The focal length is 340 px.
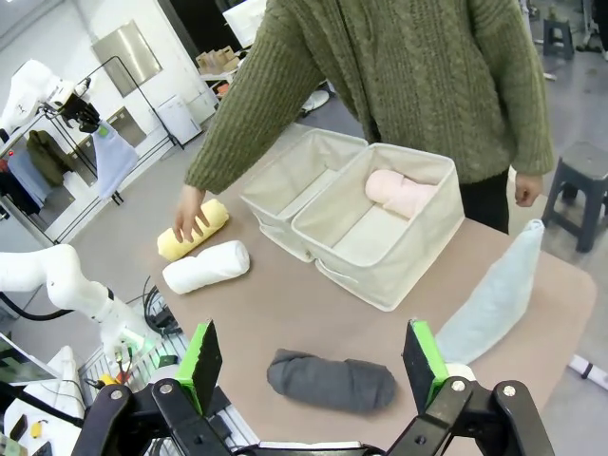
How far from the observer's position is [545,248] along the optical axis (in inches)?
57.28

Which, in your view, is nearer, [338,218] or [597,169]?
[338,218]

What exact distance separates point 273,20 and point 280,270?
53.9 centimetres

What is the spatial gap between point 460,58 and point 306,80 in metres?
0.314

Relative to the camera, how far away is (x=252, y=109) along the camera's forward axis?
25.57 inches

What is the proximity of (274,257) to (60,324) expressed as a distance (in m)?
3.089

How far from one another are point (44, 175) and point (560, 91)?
5.353 m

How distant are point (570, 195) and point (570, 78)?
1.626m

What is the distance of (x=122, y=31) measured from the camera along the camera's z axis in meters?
3.352

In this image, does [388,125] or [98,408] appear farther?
[388,125]

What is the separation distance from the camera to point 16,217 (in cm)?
306.6

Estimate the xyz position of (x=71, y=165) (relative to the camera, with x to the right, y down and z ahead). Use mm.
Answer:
(-2890, -878, 3530)

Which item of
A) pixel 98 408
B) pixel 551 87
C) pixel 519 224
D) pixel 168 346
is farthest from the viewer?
pixel 551 87

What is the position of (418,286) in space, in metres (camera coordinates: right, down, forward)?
(0.214, 0.094, 0.619)

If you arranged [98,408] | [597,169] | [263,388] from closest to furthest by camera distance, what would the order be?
[98,408]
[263,388]
[597,169]

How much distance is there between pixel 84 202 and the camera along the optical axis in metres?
3.834

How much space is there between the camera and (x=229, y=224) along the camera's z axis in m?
0.990

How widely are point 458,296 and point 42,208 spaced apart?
184.05 inches

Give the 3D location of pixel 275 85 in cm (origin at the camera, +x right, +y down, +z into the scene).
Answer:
(-5.7, -30.0, 63.6)

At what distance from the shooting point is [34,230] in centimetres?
332.7

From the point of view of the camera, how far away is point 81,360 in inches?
43.50

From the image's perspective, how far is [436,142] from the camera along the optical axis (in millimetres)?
626

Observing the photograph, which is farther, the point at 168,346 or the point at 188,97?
the point at 188,97
